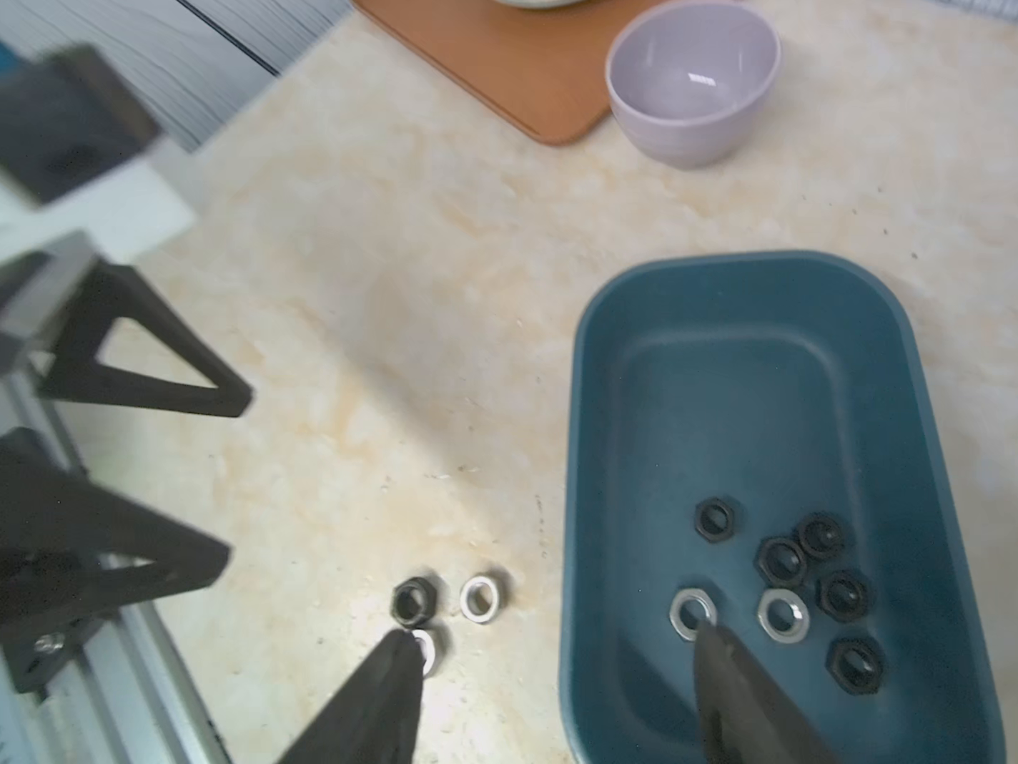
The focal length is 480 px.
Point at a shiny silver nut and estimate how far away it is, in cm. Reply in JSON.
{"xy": [786, 619], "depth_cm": 24.6}
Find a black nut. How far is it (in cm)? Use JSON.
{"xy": [852, 658], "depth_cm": 23.2}
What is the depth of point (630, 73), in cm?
36.2
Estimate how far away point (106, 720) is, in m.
0.302
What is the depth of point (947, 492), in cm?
20.2
